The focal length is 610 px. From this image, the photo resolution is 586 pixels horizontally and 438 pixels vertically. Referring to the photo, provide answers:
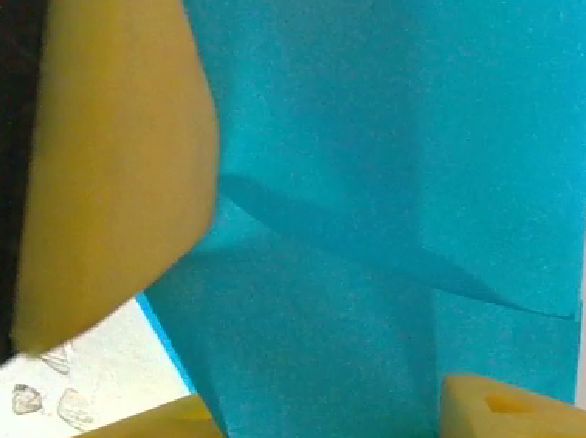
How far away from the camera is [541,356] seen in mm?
112

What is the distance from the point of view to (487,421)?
7.4 centimetres

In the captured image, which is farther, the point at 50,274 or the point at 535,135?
the point at 535,135

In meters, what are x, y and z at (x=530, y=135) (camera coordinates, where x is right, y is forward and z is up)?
(0.048, 0.120, 0.017)

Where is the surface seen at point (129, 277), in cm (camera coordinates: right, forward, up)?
(-1.2, 4.8, -0.4)

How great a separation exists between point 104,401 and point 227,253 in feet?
0.11

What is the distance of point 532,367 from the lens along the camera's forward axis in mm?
111

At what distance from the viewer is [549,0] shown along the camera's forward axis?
0.409 ft

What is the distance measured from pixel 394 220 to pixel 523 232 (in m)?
0.03

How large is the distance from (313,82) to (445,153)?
0.098 feet

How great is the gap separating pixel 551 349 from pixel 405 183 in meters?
0.04

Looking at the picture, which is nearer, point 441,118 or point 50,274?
point 50,274

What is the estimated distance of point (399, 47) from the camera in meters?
0.12

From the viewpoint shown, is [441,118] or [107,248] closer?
[107,248]

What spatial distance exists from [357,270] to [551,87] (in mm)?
56

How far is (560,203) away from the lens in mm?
117

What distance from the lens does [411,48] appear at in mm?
122

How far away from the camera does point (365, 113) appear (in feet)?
0.39

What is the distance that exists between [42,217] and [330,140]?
0.279 ft

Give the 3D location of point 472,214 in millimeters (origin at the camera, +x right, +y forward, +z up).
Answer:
(35, 116, 1)

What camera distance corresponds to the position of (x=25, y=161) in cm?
3.8
